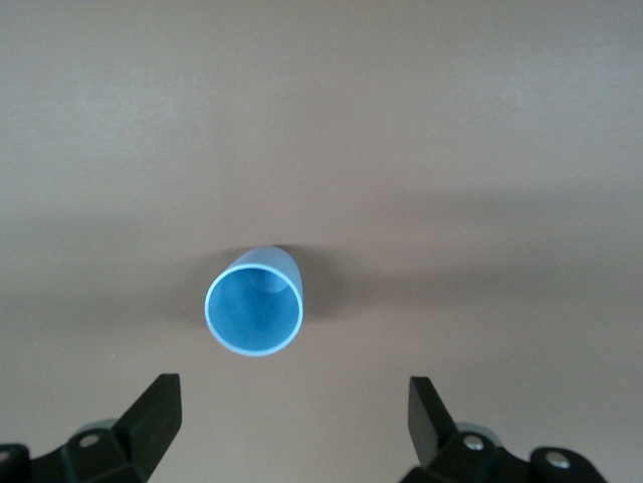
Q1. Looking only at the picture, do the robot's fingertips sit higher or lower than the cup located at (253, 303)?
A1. lower

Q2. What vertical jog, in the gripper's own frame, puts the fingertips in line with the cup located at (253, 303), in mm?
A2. down: 27mm

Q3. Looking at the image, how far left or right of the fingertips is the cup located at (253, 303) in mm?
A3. left: 58mm

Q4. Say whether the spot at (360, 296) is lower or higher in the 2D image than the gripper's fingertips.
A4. higher

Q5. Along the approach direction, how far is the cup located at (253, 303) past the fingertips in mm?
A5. approximately 226mm

